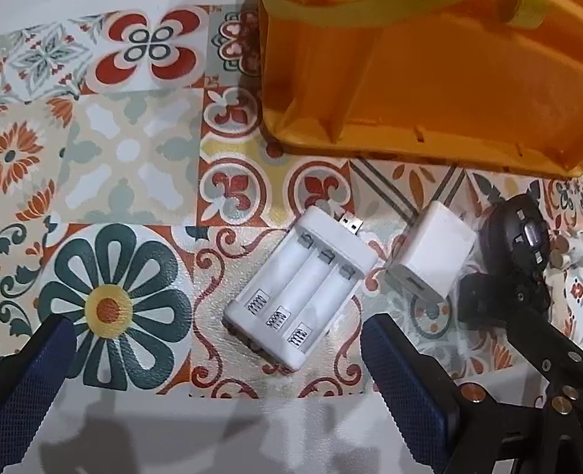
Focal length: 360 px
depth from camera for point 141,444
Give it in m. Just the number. 0.156
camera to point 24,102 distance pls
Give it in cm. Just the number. 20.3
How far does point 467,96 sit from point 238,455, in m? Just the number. 0.230
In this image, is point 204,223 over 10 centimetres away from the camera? yes
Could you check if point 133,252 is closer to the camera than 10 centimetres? no
